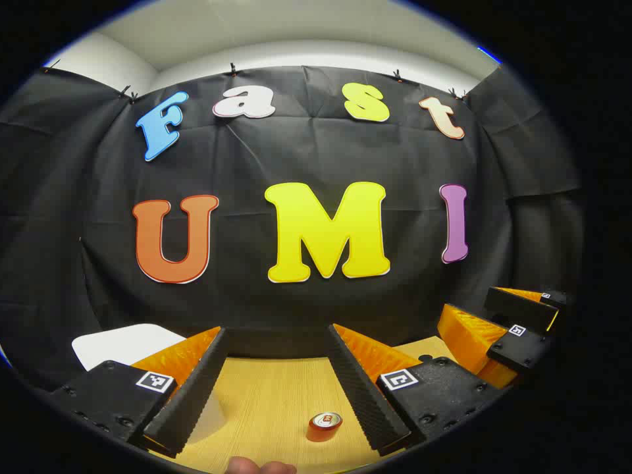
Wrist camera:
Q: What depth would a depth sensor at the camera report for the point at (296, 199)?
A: 54.6 centimetres
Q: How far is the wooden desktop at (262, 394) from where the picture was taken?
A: 39.5 centimetres
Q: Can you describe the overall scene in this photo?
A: A wide-angle view shows a light wooden tabletop in front of a black cloth backdrop decorated with large colourful letters. Black and orange gripper jaws with square printed markers reach in from the bottom, and a few objects sit on the table. Part of a pale wall and ceiling can be seen above the cloth.
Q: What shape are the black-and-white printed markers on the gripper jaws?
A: The markers are square.
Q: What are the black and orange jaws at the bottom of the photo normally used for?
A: They are used for gripping and picking up objects.
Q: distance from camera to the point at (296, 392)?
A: 42.2 centimetres
